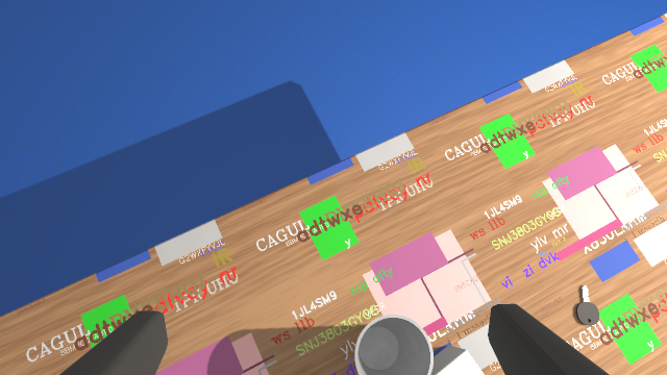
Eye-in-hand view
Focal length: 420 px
Camera distance of the spot at (6, 190)?
Answer: 4.6ft, roughly.
Camera distance of the spot at (277, 155)?
Answer: 4.9ft, roughly.
Camera distance of the cup at (393, 348)?
Answer: 1.6ft, roughly.
